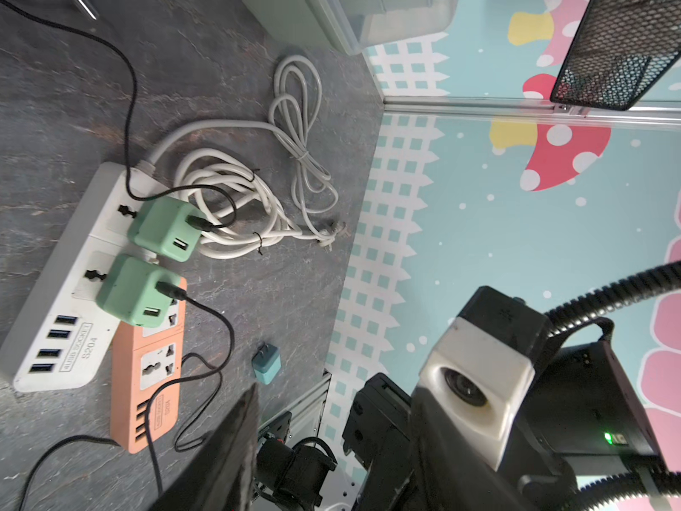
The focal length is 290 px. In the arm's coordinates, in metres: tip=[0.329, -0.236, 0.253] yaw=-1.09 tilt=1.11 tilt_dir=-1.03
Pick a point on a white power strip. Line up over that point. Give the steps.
White power strip: pixel (58, 339)
Going straight down, the gripper lands at: (17, 262)
Gap right in the picture ≈ -0.005 m, after correcting for the viewing angle (in raw pixels, the point is right of the landing spot)
Gap up in the picture ≈ -0.048 m
Picture right, in the arm's axes = (cos(yaw), sin(yaw)) = (cos(-1.09), sin(-1.09)) = (0.462, -0.887)
Picture up, in the arm's axes = (-sin(yaw), cos(yaw)) = (0.887, 0.462)
Move = gap right × picture right + gap up × picture up = -0.005 × (0.462, -0.887) + (-0.048) × (0.887, 0.462) = (-0.045, -0.018) m
New position = tip + move = (0.329, -0.236) + (-0.045, -0.018) = (0.284, -0.254) m
Distance to move = √((-0.045)² + (-0.018)²) = 0.048 m
Lined up before the move (within 0.02 m)? 0.048 ≥ 0.02, so no
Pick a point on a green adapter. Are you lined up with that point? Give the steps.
Green adapter: pixel (129, 297)
Going straight down, the gripper lands at: (17, 262)
Gap right in the picture ≈ 0.029 m
Gap up in the picture ≈ -0.025 m
Picture right, in the arm's axes = (cos(yaw), sin(yaw)) = (cos(-1.09), sin(-1.09)) = (0.462, -0.887)
Picture up, in the arm's axes = (-sin(yaw), cos(yaw)) = (0.887, 0.462)
Move = gap right × picture right + gap up × picture up = 0.029 × (0.462, -0.887) + (-0.025) × (0.887, 0.462) = (-0.009, -0.037) m
New position = tip + move = (0.329, -0.236) + (-0.009, -0.037) = (0.320, -0.273) m
Distance to move = √((-0.009)² + (-0.037)²) = 0.038 m
Lined up (within 0.02 m)? 0.038 ≥ 0.02, so no
